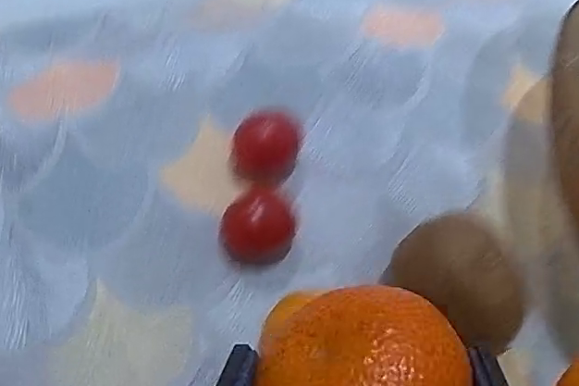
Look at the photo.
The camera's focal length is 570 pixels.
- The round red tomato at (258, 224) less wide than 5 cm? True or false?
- true
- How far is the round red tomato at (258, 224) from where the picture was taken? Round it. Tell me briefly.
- The round red tomato at (258, 224) appears at a camera distance of 22 cm.
